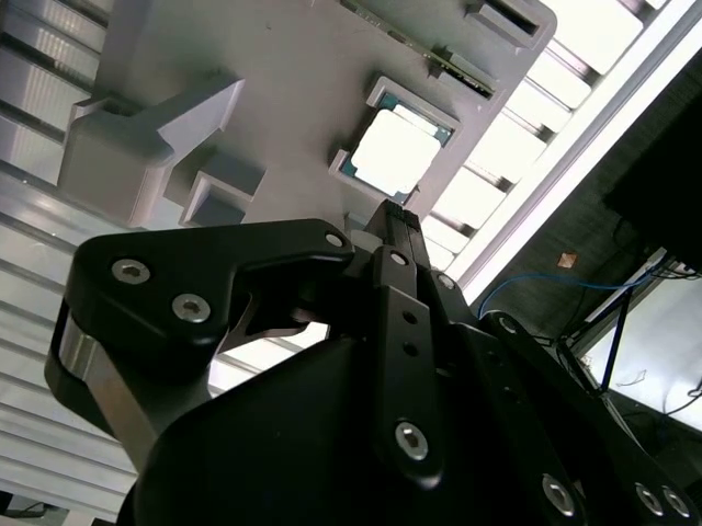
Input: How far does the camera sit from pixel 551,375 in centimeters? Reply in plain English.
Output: In camera coordinates, pixel 551,375 has a depth of 10.7 cm.
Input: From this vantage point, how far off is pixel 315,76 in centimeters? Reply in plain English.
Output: Looking through the camera, pixel 315,76 is about 25.0 cm away.
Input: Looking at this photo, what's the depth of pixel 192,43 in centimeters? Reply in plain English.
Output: The camera is separated from pixel 192,43 by 24.2 cm.
